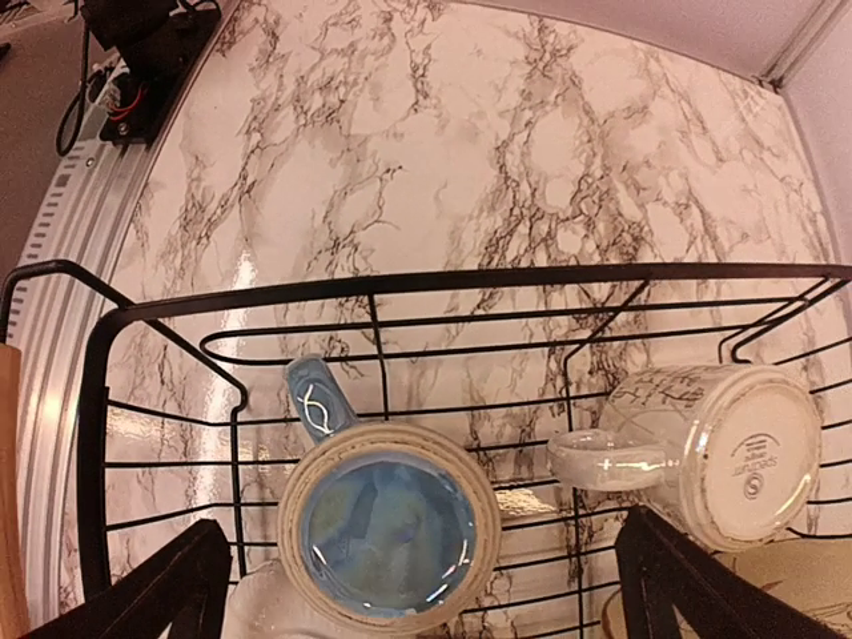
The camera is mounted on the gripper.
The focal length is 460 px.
(1) Is the gripper pointing at the mug @ (389, 515) tightly enough, meaning within 0.03 m? Answer yes or no.
Solution: no
(2) Would a 0.028 m advance of the TCP along its approach vector fall short of the mug @ (389, 515)? Answer yes or no.
Solution: yes
